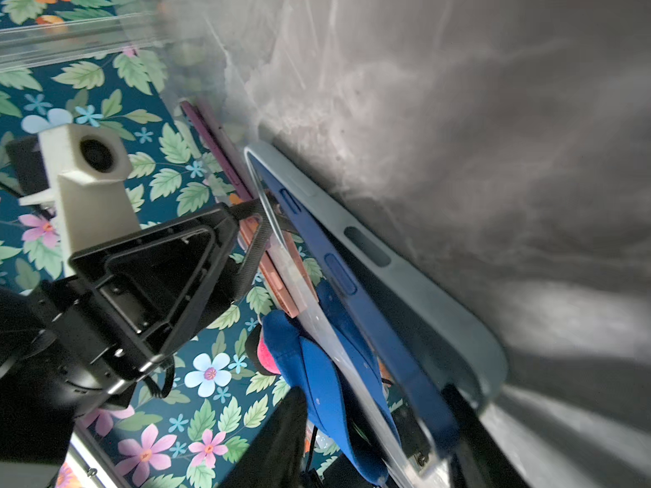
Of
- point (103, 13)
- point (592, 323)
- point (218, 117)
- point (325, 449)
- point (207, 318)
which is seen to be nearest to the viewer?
point (592, 323)

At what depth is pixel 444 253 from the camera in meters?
0.071

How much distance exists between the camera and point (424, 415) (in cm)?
6.2

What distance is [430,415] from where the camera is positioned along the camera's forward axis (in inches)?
2.41

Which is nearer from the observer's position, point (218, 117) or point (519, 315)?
point (519, 315)

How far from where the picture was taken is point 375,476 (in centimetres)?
32.2

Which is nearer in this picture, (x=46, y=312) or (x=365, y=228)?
(x=365, y=228)

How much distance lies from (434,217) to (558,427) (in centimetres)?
5.9

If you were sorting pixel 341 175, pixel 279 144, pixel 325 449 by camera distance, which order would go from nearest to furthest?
1. pixel 341 175
2. pixel 279 144
3. pixel 325 449

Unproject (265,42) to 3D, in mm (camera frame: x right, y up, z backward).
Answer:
(-21, 68, -105)

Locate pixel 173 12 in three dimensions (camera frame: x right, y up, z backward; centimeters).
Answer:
(-9.6, 14.1, -19.8)

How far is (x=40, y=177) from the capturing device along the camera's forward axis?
0.191 metres

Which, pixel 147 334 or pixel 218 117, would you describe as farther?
pixel 218 117

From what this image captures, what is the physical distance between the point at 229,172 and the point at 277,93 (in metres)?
0.168

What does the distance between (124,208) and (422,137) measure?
0.222 m

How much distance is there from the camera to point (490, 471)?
0.187ft

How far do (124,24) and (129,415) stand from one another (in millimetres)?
658

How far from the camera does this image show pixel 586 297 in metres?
0.043

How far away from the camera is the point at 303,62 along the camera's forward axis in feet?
0.291

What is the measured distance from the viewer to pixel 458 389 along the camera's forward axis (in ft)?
0.238

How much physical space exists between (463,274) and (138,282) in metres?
0.166

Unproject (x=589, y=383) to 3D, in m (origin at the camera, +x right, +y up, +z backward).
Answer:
(0.054, -0.027, -0.050)

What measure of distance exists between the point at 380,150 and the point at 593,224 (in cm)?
5.0
